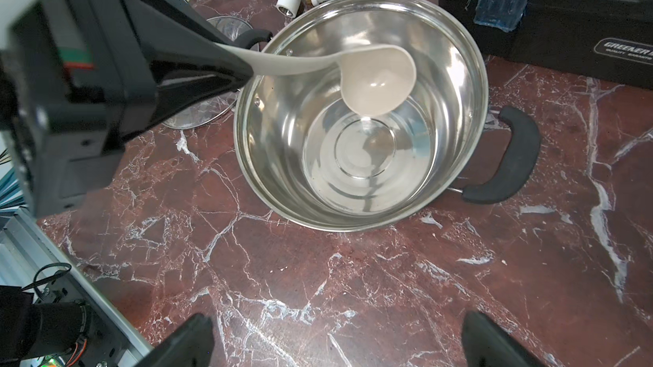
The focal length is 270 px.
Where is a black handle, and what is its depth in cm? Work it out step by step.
Location: (503, 186)
Edges: (486, 203), (528, 116)
Apparent size = √((528 - 486)² + (203 - 116)²) = 97 px
Real size ≈ 7.5 cm
Depth = focal length × real size / apparent size = 270 × 7.5 / 97 = 20.9 cm
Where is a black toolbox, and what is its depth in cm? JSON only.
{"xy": [622, 19], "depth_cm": 25.1}
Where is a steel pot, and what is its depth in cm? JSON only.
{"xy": [344, 171], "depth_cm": 37.6}
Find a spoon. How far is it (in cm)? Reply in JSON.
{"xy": [378, 72], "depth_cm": 30.8}
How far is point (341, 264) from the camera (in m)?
0.34
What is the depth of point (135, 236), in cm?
43.8
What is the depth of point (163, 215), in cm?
43.7
